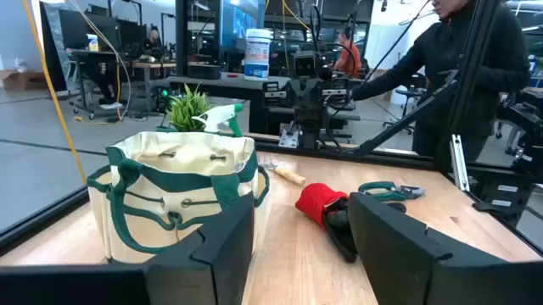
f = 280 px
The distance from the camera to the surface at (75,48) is 3804 mm.
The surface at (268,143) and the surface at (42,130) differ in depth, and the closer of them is the surface at (268,143).
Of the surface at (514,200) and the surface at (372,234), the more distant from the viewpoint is the surface at (514,200).
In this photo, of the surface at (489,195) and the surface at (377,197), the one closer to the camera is the surface at (377,197).
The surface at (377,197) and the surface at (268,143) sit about 349 mm from each other.
